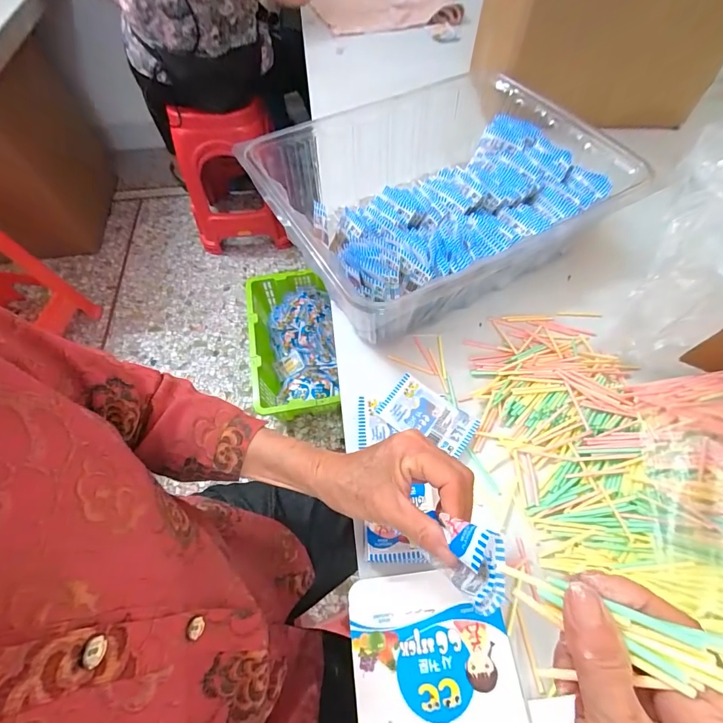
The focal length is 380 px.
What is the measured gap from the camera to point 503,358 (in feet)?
1.579

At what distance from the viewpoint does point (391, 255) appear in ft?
1.399

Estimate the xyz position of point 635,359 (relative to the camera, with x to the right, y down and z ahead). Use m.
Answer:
(0.347, -0.002, 0.477)

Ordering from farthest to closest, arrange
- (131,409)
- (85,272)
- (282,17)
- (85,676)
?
(85,272) → (282,17) → (131,409) → (85,676)

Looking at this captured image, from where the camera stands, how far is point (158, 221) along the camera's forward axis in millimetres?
1493

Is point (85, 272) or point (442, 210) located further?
point (85, 272)

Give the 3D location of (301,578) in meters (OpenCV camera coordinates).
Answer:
(-0.076, 0.274, 0.475)

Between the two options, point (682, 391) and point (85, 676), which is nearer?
point (85, 676)

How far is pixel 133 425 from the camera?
1.019ft

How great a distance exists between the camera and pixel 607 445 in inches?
16.04

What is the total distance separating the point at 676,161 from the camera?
2.007 feet

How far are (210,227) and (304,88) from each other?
55.2 centimetres

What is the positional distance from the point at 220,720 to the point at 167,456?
19.2 cm

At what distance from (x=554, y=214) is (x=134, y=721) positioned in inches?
25.28

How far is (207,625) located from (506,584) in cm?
26.4

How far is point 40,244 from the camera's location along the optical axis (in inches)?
50.63

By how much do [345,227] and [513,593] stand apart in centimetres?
44.7

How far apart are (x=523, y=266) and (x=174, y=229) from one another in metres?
1.390

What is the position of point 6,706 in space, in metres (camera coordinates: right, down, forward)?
(-0.152, 0.148, 0.161)

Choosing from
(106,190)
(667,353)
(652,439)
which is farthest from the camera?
(106,190)

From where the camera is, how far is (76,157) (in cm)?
149.4

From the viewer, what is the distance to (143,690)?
217 millimetres

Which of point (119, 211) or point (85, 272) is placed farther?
point (119, 211)
